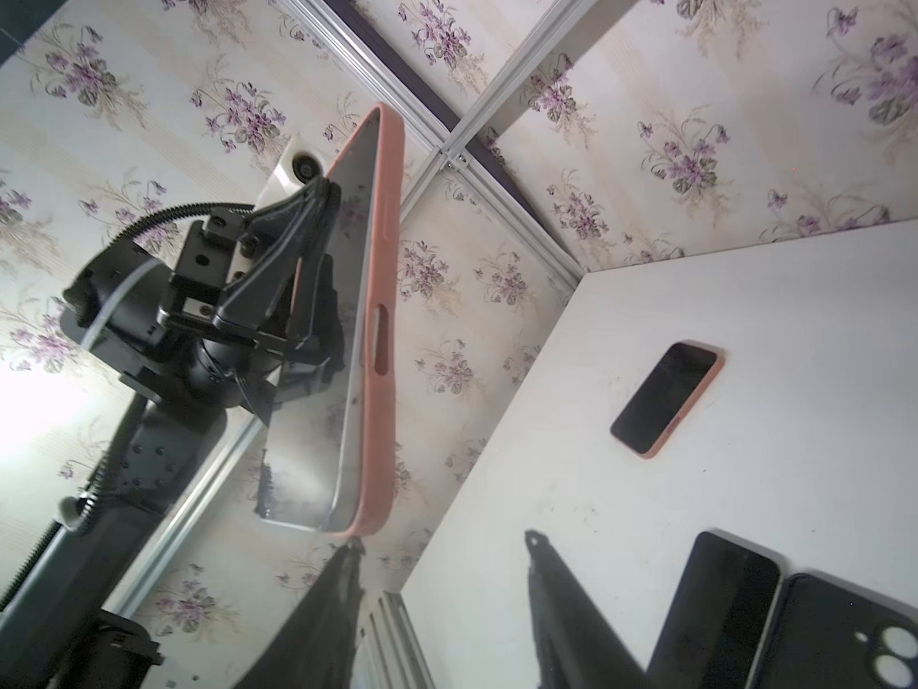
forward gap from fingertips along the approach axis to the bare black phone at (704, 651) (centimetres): 12.0
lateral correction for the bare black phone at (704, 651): right
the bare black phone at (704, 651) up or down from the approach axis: down
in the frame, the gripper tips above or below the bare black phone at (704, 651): above
